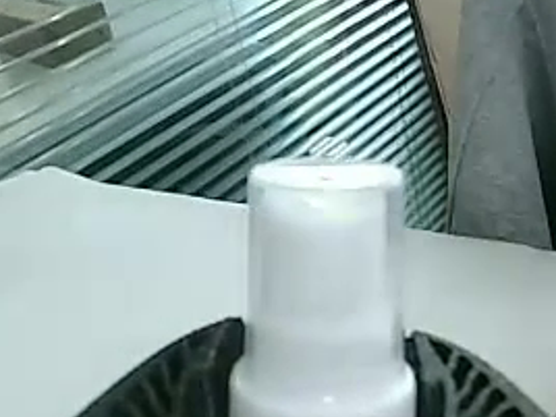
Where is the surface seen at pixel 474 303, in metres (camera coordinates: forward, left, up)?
(0.571, -0.121, -0.059)

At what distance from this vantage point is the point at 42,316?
661 millimetres

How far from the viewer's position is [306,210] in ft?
0.393

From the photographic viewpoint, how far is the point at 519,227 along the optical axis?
633 mm

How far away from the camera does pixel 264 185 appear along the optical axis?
0.124 metres

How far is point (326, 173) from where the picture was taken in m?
0.125

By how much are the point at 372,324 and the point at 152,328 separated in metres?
0.509

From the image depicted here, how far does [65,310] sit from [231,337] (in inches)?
21.55

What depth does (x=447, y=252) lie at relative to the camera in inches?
24.70

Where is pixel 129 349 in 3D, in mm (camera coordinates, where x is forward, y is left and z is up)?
(602, 94, -90)

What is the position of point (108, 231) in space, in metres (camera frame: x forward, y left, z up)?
(0.759, 0.135, -0.018)

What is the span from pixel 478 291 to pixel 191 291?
0.649ft

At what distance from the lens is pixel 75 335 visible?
631 millimetres

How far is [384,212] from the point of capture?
0.124 metres

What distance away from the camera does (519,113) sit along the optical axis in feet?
1.936

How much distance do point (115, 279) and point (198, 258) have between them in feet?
0.200
